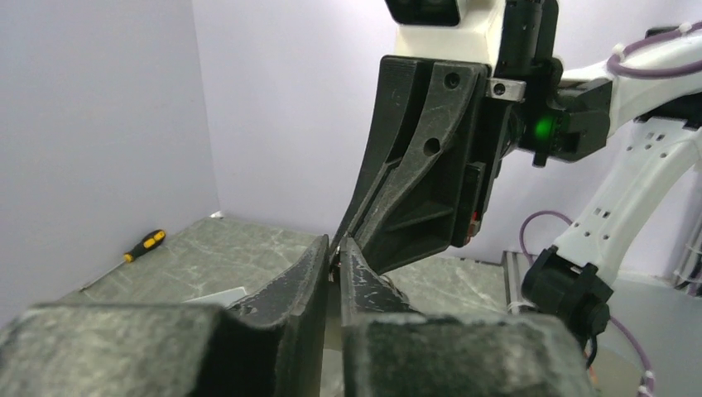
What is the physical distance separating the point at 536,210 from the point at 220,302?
599 millimetres

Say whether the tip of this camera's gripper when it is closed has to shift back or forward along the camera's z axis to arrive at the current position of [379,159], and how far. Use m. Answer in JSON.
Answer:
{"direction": "forward", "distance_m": 0.031}

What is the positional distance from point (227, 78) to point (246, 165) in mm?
205

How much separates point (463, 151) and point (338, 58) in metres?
0.599

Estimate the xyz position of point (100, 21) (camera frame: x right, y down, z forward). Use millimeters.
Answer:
(-424, -304, 600)

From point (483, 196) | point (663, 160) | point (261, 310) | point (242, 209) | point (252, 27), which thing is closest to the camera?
point (261, 310)

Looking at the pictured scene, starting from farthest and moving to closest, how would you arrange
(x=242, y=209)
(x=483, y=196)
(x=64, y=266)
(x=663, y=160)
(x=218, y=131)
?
(x=242, y=209) > (x=218, y=131) > (x=64, y=266) > (x=663, y=160) > (x=483, y=196)

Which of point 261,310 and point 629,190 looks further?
point 629,190

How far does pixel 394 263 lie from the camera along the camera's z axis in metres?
0.186

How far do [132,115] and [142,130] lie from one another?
0.036 meters

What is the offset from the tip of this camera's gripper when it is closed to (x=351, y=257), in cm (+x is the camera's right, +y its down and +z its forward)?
(0.6, 0.1, -3.4)

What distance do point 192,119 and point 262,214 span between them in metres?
0.279

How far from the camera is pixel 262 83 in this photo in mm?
790

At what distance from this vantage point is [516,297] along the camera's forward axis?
0.598 metres

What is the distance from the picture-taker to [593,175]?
63.9 centimetres

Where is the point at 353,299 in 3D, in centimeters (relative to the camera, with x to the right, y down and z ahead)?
(0.1, 2.3, 8.2)

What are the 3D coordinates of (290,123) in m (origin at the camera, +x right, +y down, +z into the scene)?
(-0.134, -0.173, 0.802)

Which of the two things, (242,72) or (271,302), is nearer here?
(271,302)

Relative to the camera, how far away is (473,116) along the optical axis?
0.176 meters

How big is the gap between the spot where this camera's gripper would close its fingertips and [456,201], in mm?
79

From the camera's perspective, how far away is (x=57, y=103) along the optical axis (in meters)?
0.554

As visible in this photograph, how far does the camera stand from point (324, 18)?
2.292ft

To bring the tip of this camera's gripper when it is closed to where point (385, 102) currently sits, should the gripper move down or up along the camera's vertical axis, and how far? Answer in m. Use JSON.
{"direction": "up", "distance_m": 0.069}

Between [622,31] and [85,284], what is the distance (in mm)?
989

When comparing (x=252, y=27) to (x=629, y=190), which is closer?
(x=629, y=190)

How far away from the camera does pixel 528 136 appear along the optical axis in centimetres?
27.5

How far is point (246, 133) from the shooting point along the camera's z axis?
33.41 inches
